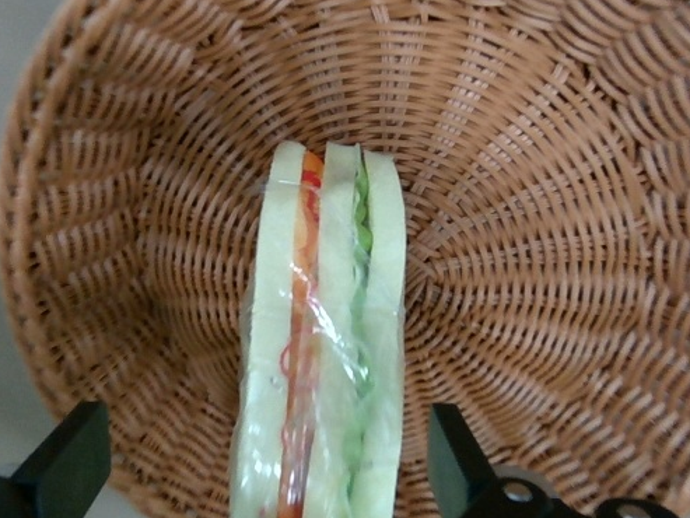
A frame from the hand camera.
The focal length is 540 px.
sandwich in view - Yep.
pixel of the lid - Not found.
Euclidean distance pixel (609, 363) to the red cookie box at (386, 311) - Red cookie box not visible.
